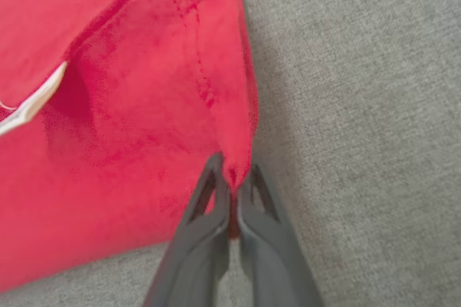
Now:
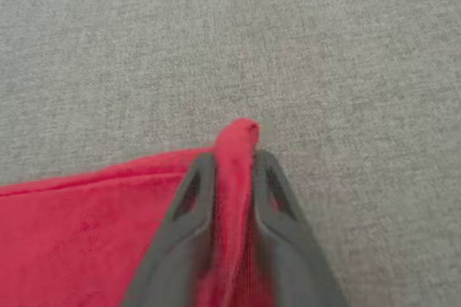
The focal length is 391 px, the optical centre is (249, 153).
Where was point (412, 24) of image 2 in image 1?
out of view
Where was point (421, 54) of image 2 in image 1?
out of view
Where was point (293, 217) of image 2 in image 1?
on the gripper
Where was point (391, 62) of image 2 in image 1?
out of view
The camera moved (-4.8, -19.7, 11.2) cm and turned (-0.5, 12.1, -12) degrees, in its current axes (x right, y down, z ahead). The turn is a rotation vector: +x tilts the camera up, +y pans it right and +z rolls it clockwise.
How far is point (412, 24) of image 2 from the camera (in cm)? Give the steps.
In image 1: out of view, so can't triangulate
Estimated depth ≈ 12.9 cm
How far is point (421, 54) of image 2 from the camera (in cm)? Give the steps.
In image 1: out of view, so can't triangulate
Estimated depth ≈ 12.2 cm
